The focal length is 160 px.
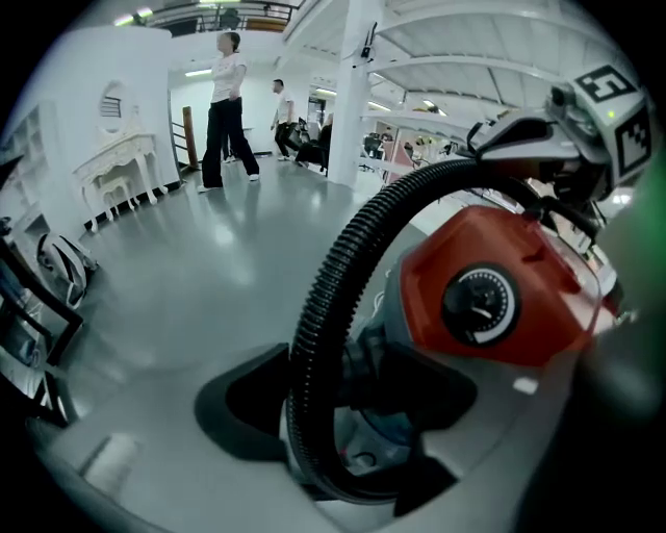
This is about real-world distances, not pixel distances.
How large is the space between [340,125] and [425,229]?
4.144ft

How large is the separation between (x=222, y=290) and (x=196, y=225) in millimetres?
657

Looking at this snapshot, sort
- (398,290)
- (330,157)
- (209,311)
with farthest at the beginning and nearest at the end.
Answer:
(330,157) > (209,311) > (398,290)

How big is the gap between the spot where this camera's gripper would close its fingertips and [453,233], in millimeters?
124

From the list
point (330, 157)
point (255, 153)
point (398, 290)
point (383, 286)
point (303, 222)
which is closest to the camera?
point (398, 290)

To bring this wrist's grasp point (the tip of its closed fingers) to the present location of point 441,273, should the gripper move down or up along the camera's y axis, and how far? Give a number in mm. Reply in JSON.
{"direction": "up", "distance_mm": 47}

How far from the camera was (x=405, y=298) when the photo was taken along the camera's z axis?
0.13 meters

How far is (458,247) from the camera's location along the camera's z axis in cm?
10.1

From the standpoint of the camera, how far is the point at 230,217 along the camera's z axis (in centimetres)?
87.0

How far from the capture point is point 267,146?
11.784 ft

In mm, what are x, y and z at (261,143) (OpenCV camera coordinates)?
(-2114, -3368, 3411)

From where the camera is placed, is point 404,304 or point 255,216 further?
point 255,216

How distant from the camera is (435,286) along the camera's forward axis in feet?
0.37

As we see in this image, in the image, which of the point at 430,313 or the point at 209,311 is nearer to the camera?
the point at 430,313

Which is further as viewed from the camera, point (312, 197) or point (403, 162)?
point (403, 162)

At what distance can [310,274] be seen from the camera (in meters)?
0.60

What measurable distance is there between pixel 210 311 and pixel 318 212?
818 millimetres

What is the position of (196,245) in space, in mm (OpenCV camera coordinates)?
(-734, -105, 642)

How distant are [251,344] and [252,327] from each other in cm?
5.2

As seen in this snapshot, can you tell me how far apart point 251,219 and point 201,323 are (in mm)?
674

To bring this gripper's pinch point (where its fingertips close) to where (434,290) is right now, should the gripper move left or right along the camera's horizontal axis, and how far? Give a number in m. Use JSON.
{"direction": "right", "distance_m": 0.067}

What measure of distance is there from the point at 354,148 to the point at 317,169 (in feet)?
4.16

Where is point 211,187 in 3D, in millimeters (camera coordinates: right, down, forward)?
(-1351, -828, 1302)

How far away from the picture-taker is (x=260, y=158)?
3074 millimetres

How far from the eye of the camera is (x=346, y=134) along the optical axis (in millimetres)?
1224

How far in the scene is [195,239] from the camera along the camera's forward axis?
2.197 ft

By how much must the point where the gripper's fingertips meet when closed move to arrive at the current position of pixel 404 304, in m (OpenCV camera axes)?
(0.047, -0.021, 0.014)
